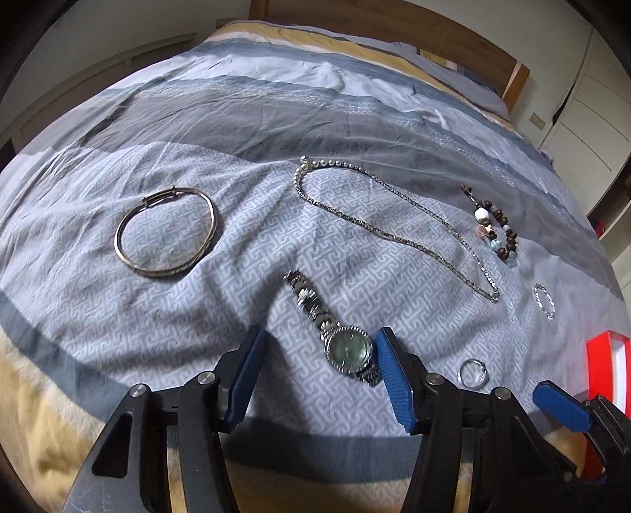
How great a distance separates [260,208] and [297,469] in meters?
0.14

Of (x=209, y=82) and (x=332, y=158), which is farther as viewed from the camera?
(x=209, y=82)

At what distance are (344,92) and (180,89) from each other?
26.8 cm

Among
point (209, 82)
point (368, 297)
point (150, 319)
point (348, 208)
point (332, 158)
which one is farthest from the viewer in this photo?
point (209, 82)

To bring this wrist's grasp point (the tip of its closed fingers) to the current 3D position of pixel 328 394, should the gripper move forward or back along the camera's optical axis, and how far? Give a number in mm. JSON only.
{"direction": "back", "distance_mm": 34}

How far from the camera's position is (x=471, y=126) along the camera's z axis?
1.524 ft

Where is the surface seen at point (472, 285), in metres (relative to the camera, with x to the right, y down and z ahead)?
(0.106, 0.012, 0.145)

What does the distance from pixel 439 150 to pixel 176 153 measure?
298mm

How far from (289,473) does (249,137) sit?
23.7 cm

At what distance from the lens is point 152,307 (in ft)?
0.32

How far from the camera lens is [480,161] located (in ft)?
1.01

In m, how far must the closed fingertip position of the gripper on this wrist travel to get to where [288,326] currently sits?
0.03

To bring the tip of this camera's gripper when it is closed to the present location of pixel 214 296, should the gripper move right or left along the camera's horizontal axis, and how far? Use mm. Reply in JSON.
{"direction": "left", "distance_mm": 51}

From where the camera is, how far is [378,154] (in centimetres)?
21.0

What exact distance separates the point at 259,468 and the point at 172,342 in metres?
0.07

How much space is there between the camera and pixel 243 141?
0.18 m

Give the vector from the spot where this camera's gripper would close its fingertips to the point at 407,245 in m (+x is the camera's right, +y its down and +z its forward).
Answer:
(0.057, -0.050, 0.020)

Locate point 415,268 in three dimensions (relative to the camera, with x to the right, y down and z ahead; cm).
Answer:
(5.8, 0.0, 14.2)

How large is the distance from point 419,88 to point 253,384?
88.3cm

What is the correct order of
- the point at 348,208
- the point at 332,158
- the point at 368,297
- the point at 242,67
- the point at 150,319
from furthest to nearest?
the point at 242,67 > the point at 332,158 > the point at 348,208 > the point at 368,297 > the point at 150,319

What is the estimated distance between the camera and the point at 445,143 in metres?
0.30

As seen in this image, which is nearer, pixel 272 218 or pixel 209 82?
pixel 272 218

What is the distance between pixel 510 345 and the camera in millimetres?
124

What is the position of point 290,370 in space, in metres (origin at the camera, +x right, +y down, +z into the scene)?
(-0.013, 0.044, 0.099)

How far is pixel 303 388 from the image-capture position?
0.315 feet

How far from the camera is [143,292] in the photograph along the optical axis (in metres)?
0.10

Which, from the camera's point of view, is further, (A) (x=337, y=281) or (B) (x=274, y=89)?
(B) (x=274, y=89)
